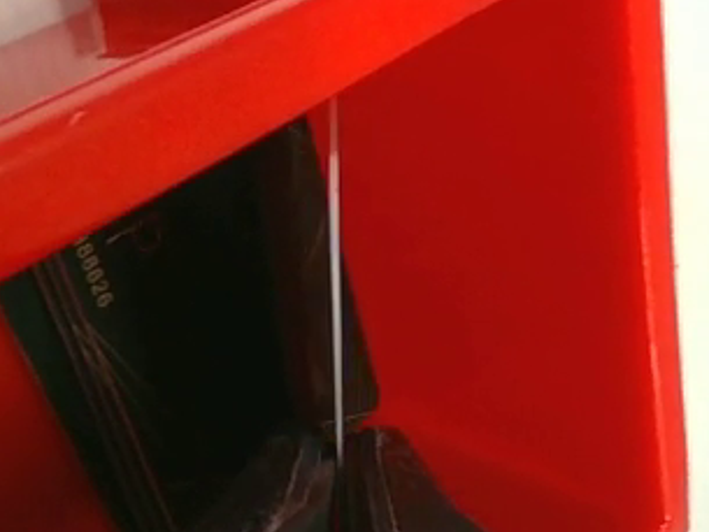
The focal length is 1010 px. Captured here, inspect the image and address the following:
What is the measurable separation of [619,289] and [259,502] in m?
0.074

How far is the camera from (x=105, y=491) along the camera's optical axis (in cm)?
17.2

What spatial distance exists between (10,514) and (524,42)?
0.111 m

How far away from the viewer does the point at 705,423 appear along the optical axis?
37.3 cm

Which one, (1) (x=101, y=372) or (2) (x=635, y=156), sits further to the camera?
(1) (x=101, y=372)

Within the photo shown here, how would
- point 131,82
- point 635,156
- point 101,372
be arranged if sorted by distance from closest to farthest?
point 131,82 → point 635,156 → point 101,372

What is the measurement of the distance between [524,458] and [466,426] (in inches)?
0.51

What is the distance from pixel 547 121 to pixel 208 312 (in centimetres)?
6.6

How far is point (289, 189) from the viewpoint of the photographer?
6.67 inches

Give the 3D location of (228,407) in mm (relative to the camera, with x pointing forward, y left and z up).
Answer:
(178, 22, -25)

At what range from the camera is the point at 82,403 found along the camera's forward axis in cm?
16.4

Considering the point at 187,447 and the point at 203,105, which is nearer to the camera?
the point at 203,105

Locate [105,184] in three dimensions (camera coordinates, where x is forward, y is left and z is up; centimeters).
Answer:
(7.9, 2.0, 0.6)

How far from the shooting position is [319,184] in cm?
17.1

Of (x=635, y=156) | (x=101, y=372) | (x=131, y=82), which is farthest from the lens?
(x=101, y=372)

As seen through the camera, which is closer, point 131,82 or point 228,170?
point 131,82

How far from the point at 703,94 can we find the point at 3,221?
0.283 m

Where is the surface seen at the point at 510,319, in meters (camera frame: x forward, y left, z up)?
(0.169, -0.026, -0.009)

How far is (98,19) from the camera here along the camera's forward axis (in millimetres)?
153

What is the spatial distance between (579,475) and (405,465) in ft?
0.243

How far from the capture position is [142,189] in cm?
8.2

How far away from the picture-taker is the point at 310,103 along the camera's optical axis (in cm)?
9.3

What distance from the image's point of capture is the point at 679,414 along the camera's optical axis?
16.4 cm
